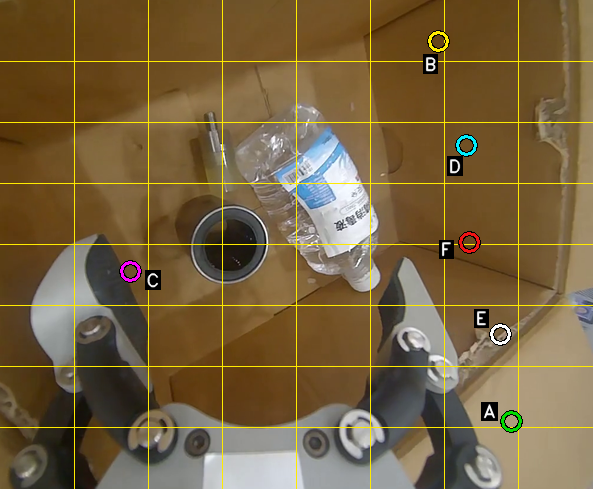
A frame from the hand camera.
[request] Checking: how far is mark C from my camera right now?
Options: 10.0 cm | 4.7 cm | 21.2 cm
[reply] 21.2 cm
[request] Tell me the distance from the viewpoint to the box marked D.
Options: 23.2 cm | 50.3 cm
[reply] 23.2 cm
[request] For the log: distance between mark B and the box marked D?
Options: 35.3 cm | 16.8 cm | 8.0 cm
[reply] 8.0 cm
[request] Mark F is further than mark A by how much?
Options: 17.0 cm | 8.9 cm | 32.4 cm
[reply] 8.9 cm
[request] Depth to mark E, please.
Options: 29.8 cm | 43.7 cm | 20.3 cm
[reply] 20.3 cm
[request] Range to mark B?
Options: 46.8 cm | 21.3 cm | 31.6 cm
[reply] 21.3 cm
